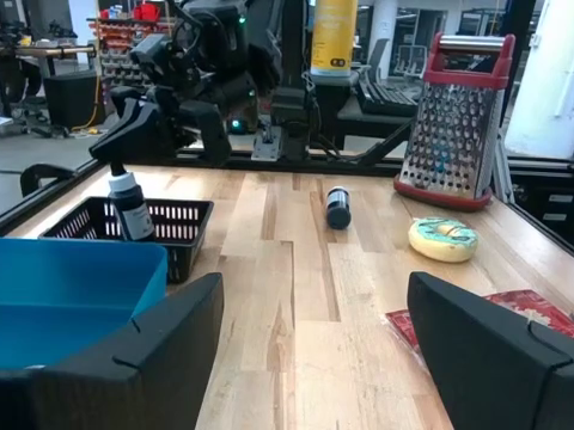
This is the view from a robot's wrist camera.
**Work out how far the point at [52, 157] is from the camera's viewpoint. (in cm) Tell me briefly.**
The depth is 355.7 cm.

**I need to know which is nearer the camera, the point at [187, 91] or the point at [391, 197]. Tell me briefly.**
The point at [187, 91] sits closer.

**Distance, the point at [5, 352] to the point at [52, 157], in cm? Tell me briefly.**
Straight line: 385.5 cm.

